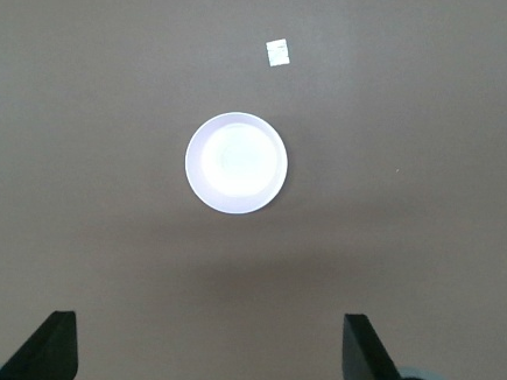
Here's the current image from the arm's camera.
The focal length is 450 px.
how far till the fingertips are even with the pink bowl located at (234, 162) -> 40.7 centimetres
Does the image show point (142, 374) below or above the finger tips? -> below
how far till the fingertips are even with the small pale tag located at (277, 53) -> 40.6 centimetres
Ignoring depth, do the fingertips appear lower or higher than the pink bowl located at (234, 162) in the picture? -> lower
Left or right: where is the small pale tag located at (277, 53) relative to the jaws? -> right
